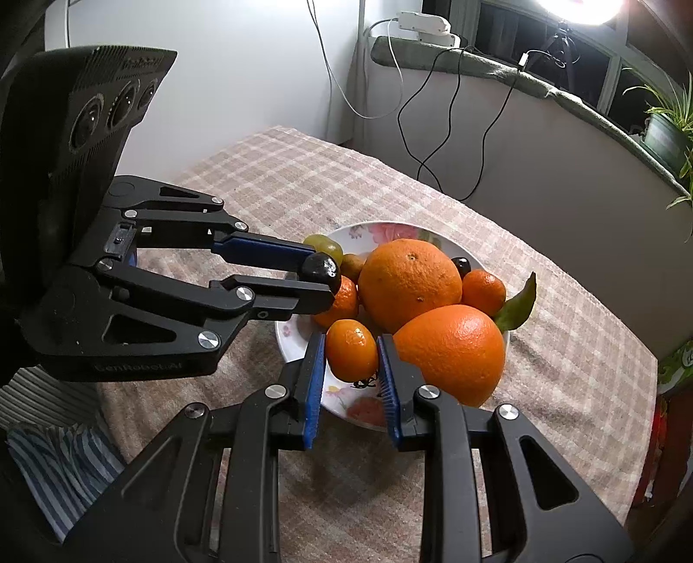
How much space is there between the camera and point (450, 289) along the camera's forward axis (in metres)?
0.164

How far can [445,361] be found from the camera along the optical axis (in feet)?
0.364

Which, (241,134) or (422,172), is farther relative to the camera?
(422,172)

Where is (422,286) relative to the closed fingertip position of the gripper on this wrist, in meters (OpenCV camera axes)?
(0.045, -0.029, 0.032)

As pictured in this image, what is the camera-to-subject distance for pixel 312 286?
0.126m

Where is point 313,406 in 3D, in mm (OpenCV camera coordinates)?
(-11, 42, 77)

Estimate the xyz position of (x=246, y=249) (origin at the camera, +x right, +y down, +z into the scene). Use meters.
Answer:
(-0.053, -0.013, 0.131)

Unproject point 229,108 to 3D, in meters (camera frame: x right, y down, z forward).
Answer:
(-0.220, -0.307, 0.388)

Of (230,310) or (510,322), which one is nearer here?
(230,310)

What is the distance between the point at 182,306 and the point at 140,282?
0.020m

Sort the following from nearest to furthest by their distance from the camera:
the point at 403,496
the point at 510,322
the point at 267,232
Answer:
the point at 403,496, the point at 510,322, the point at 267,232

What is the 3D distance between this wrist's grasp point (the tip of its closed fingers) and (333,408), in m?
0.044

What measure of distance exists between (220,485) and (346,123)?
779mm

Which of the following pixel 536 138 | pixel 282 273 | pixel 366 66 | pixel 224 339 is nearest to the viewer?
pixel 224 339

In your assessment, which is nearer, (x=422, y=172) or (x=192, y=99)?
(x=192, y=99)

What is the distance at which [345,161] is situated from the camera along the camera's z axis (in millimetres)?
372

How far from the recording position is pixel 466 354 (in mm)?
111

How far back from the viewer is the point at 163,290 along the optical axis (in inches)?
3.18

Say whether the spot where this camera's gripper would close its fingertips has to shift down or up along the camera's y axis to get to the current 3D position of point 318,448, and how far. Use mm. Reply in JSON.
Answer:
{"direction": "down", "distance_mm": 78}

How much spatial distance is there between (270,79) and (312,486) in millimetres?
606

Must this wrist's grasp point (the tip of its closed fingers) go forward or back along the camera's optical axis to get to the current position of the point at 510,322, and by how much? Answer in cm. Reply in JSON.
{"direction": "forward", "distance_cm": 3.5}

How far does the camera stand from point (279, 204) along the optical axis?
30.6cm

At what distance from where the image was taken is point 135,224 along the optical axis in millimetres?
98

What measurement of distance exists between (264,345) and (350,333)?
4.30 inches

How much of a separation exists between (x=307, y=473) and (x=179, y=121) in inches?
19.83

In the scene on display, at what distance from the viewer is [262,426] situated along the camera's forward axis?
0.062 meters

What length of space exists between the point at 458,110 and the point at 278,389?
0.587 meters
